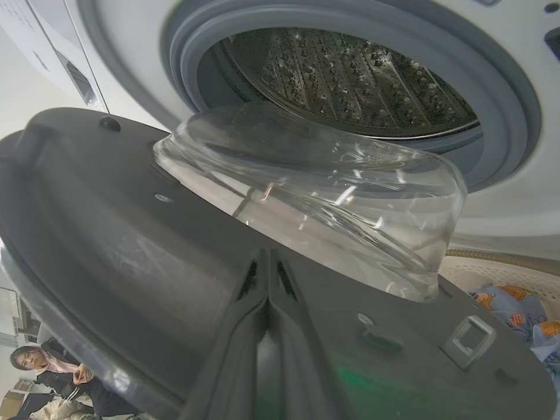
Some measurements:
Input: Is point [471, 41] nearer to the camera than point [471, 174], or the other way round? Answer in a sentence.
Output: Of point [471, 41] and point [471, 174], the one nearer the lens is point [471, 41].
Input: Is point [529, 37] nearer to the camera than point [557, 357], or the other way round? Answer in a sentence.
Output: Of point [529, 37] and point [557, 357], the one nearer the lens is point [529, 37].
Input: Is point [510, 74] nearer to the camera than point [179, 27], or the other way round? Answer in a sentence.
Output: Of point [510, 74] and point [179, 27], the one nearer the lens is point [510, 74].
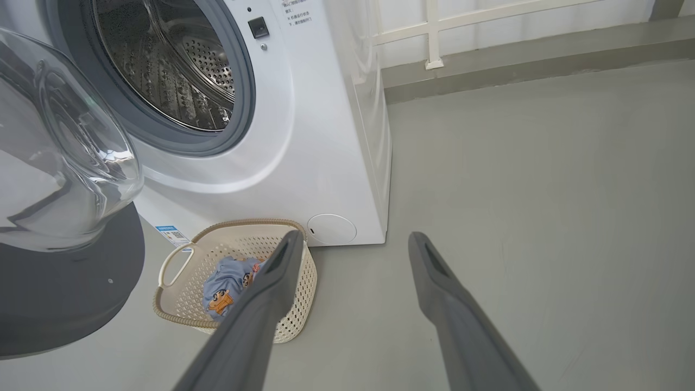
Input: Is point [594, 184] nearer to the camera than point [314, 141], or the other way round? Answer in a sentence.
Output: Of point [594, 184] and point [314, 141], the one nearer the lens is point [314, 141].
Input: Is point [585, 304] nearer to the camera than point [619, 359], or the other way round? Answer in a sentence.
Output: Of point [585, 304] and point [619, 359], the one nearer the lens is point [619, 359].
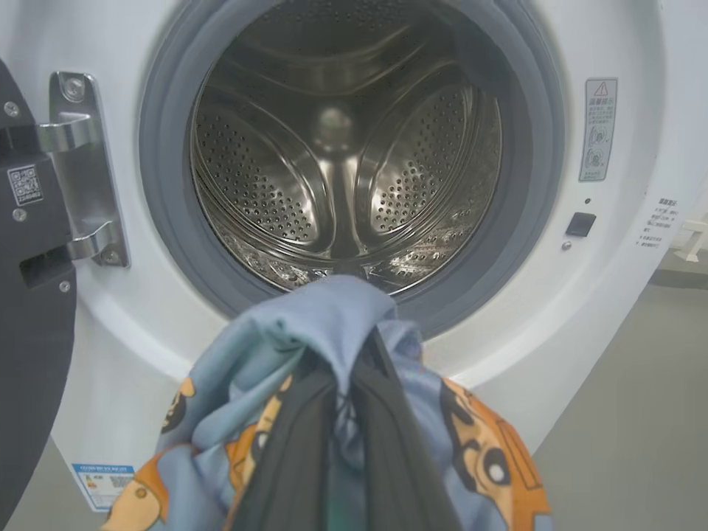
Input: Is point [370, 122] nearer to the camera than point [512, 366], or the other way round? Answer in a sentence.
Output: Of point [370, 122] and point [512, 366], the one nearer the lens is point [512, 366].
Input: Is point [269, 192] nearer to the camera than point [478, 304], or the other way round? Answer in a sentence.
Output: Of point [269, 192] and point [478, 304], the one nearer the lens is point [478, 304].
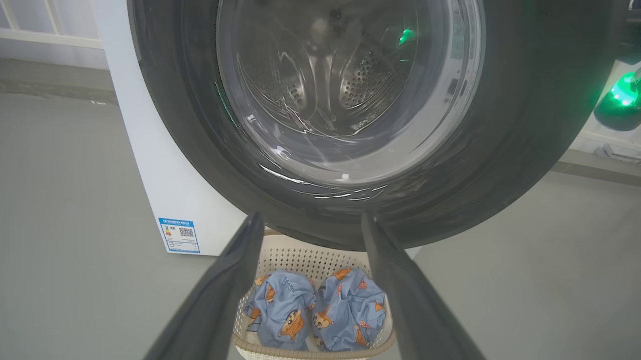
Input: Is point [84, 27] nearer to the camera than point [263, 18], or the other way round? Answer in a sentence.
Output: Of point [84, 27] and point [263, 18], the one nearer the lens is point [263, 18].
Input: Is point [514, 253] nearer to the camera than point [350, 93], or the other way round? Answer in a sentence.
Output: Of point [514, 253] and point [350, 93], the one nearer the lens is point [350, 93].
